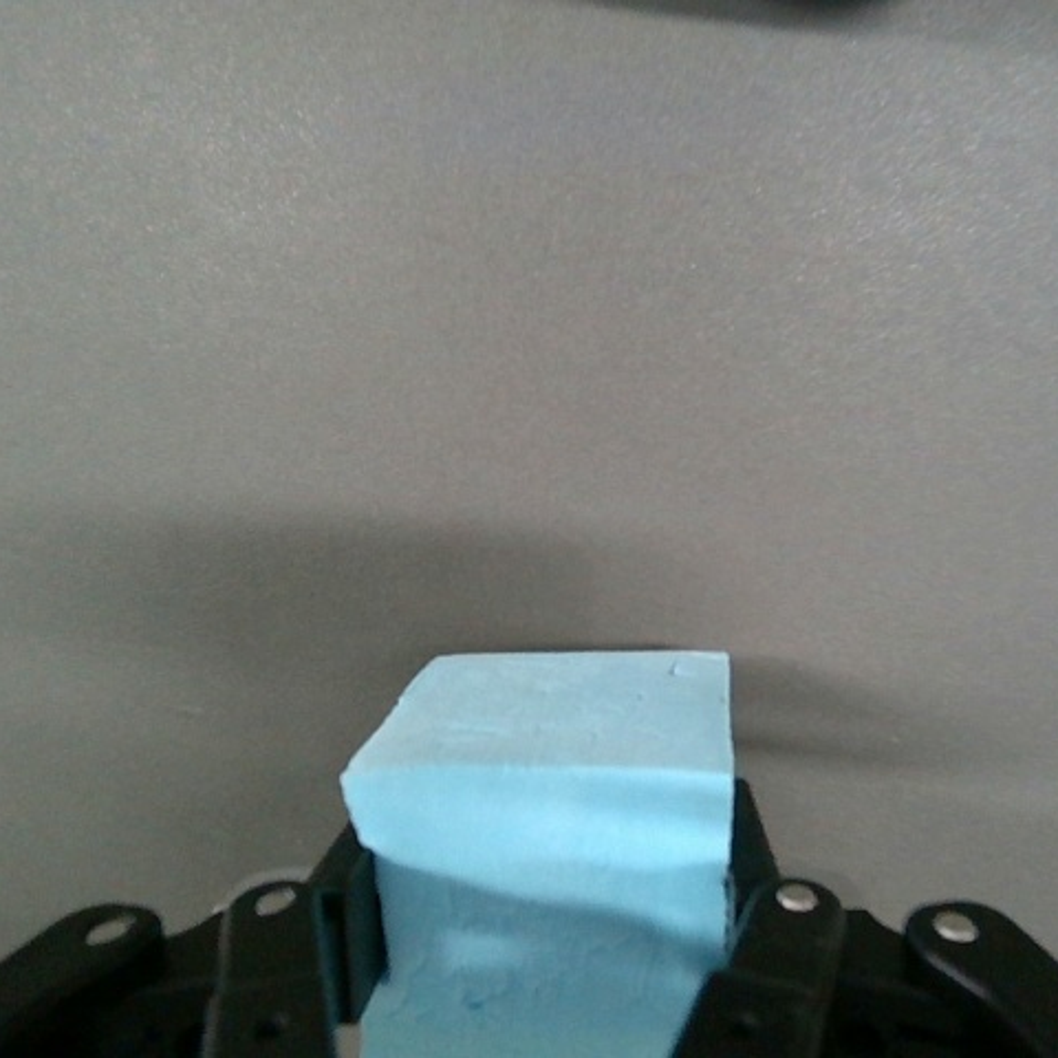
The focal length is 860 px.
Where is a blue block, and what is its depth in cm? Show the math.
Location: (541, 799)
Edges: (378, 855), (728, 855)
Span in the image = 728 - 378 = 350 px
Actual span ≈ 5.2 cm
Distance from the camera = focal length × actual span / span in the image = 860 × 5.2 / 350 = 12.8 cm
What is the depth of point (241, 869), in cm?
21.8
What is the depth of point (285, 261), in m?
0.195
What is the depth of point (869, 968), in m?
0.108
